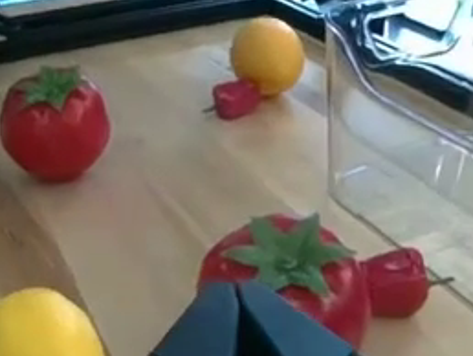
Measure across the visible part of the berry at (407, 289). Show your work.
True span ~ 2.9 cm
Endpoints: (398, 250), (413, 313)
Span in the image = sqrt((413 - 398)**2 + (313 - 250)**2) = 65 px
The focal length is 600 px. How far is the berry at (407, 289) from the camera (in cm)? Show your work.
Depth = focal length * true span / span in the image = 600 * 2.9 / 65 = 26.8 cm
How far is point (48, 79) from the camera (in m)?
0.365
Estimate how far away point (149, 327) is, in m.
0.281
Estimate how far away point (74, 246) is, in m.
0.333
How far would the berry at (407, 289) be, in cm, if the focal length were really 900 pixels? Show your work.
Depth = focal length * true span / span in the image = 900 * 2.9 / 65 = 40.2 cm
